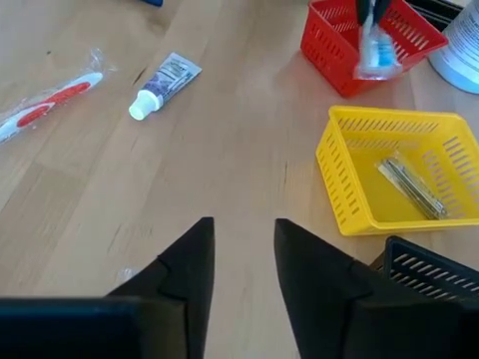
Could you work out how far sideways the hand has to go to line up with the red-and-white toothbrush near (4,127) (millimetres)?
left 179

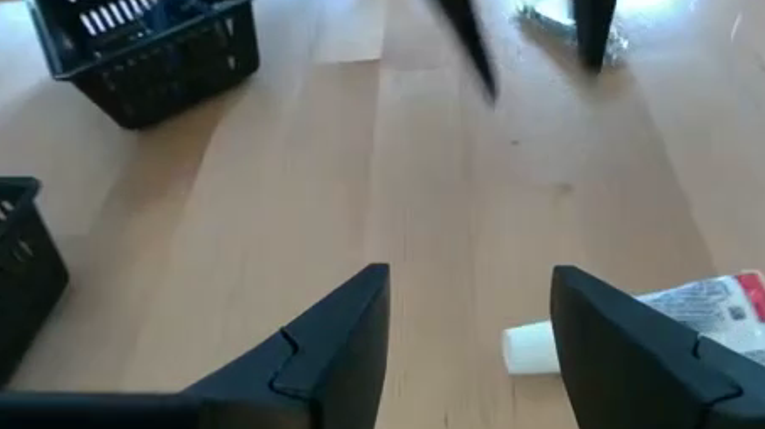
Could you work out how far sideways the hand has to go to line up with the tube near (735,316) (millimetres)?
right 100

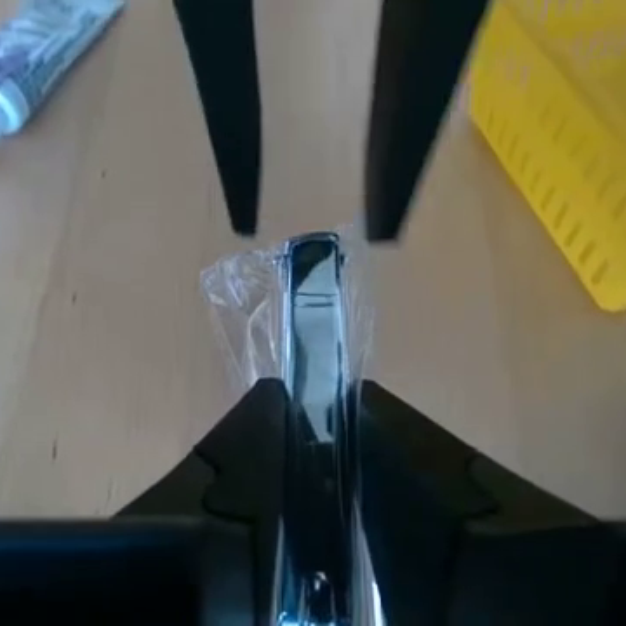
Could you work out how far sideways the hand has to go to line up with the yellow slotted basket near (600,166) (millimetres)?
right 78

